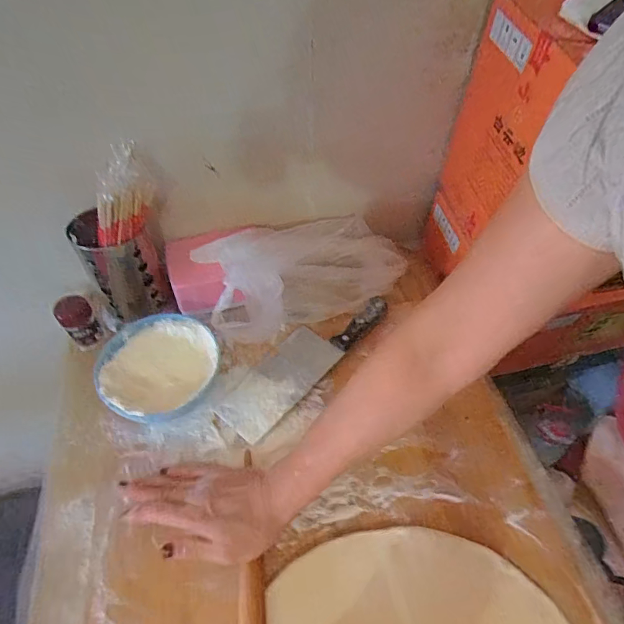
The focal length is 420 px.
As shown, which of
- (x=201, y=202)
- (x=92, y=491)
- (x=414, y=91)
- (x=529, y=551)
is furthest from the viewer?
(x=201, y=202)

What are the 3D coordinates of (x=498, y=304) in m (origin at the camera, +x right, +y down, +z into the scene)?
(0.132, -0.006, 0.296)

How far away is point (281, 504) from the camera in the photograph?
41.4cm

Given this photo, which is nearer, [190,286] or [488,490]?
[488,490]

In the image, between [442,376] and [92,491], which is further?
[92,491]

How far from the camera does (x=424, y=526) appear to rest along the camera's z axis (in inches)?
18.09

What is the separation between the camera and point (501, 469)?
1.655 feet

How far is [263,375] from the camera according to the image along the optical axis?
1.881 feet

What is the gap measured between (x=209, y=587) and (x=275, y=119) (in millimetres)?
537

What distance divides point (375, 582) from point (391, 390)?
214 mm

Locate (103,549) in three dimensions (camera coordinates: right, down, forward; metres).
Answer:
(-0.218, 0.248, 0.436)

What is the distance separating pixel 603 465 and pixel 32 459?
1295 millimetres

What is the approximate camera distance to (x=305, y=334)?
0.616m

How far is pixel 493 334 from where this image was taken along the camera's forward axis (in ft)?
1.013

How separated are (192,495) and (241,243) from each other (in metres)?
0.331

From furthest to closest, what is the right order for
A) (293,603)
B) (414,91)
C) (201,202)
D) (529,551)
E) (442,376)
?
(201,202) > (414,91) > (529,551) > (293,603) > (442,376)

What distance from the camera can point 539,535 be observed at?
1.502ft

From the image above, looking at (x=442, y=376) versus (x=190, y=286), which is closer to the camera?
(x=442, y=376)

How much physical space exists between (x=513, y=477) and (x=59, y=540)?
1.737 feet

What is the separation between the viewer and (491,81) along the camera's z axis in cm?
56.2

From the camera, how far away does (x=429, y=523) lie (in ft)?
1.516

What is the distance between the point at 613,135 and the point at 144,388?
0.513 meters

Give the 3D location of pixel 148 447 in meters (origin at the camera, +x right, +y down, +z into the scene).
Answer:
(-0.202, 0.166, 0.513)
